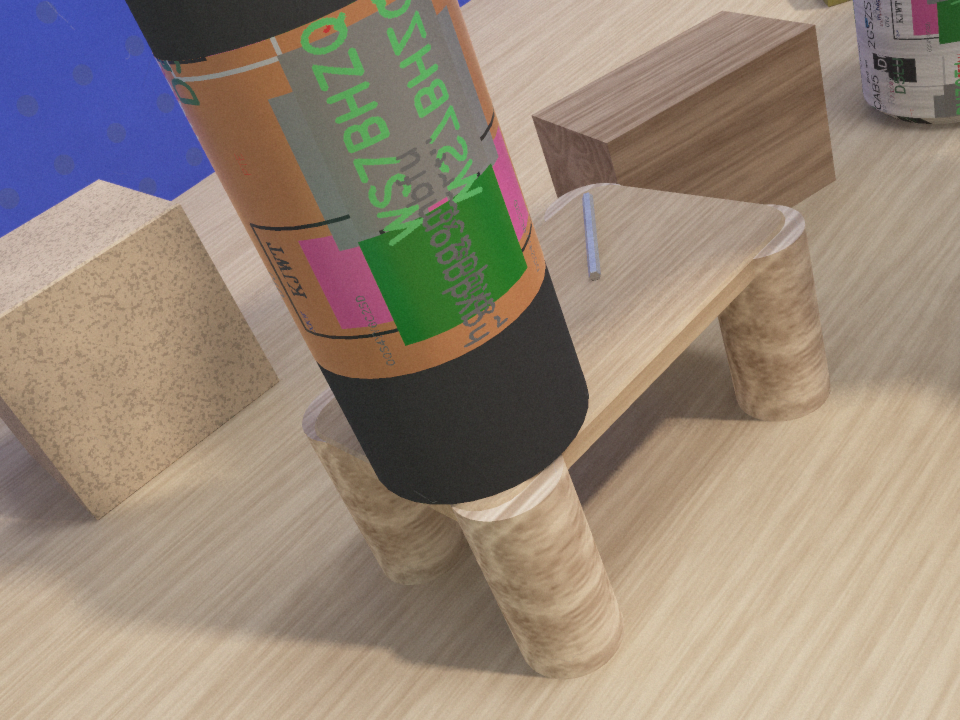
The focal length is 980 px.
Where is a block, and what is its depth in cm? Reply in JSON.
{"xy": [702, 117], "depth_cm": 36.8}
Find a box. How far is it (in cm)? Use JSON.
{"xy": [118, 342], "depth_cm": 37.8}
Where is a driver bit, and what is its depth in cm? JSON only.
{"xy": [591, 237], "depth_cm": 30.7}
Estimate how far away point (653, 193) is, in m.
0.324
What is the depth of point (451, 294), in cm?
20.3
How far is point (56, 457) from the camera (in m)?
0.373
